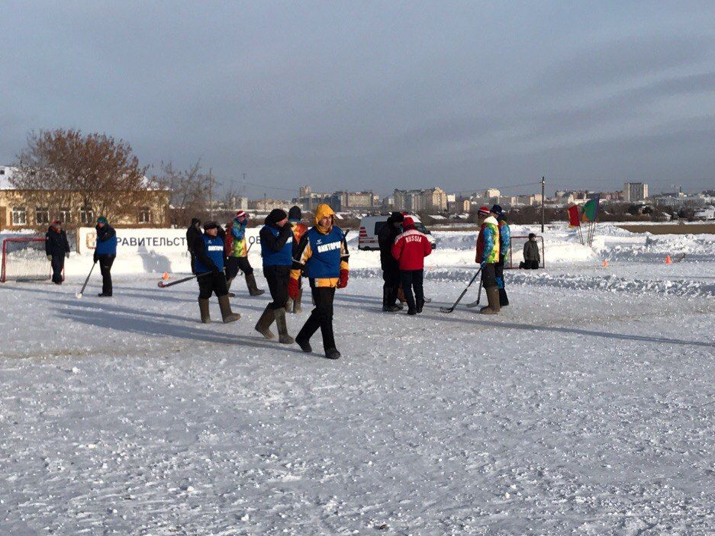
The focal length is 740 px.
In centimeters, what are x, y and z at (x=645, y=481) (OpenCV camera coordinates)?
(173, 129, 443)

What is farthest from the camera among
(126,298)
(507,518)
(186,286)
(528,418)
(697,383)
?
(186,286)

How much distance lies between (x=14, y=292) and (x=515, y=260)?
16714 mm

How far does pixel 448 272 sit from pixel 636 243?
21134 millimetres

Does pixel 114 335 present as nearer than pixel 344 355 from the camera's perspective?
No

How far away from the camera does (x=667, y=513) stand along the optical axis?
12.9ft

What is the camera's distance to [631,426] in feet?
18.4

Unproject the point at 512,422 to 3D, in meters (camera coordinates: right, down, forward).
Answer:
(1.21, 1.21, 5.77)

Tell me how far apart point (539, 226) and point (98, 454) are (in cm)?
6125

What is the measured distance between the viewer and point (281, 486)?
4379mm

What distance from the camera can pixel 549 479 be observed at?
14.7 ft

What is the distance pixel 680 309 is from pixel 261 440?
10227 millimetres

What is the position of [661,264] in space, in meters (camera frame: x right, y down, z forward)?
(10.87, -0.14, 26.29)

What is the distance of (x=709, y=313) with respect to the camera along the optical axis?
41.0 feet

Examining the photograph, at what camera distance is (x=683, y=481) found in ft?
14.5

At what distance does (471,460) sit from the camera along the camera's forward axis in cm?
484

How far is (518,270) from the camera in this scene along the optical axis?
2342 cm

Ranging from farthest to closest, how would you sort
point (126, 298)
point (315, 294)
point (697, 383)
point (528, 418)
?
point (126, 298)
point (315, 294)
point (697, 383)
point (528, 418)

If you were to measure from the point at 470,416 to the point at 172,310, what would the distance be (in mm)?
8481

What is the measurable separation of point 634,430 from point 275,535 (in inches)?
122

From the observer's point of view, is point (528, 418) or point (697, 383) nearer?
point (528, 418)

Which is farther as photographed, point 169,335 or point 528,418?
point 169,335

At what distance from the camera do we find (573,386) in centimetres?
705
